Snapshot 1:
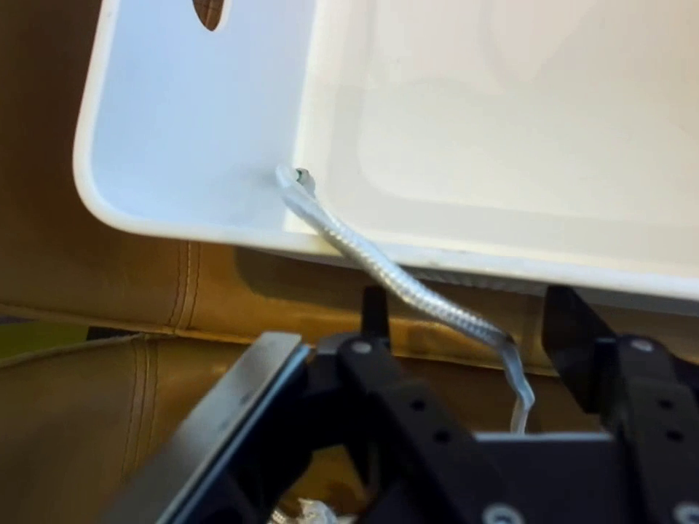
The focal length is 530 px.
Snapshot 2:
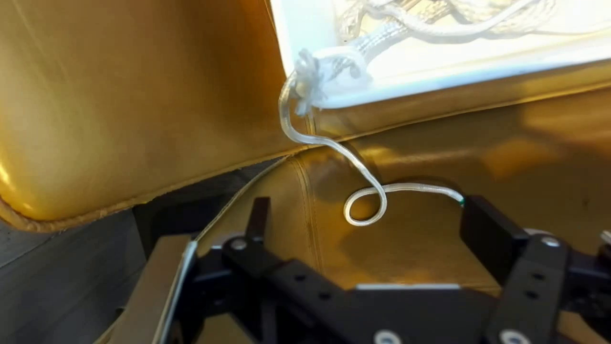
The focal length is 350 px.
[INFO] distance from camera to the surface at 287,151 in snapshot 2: 33 cm
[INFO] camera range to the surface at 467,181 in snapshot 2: 36 cm
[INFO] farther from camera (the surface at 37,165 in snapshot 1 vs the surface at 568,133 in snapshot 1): The surface at 568,133 in snapshot 1
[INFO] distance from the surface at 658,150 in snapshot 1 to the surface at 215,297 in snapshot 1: 26 cm
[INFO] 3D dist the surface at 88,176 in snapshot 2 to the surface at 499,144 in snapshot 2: 34 cm
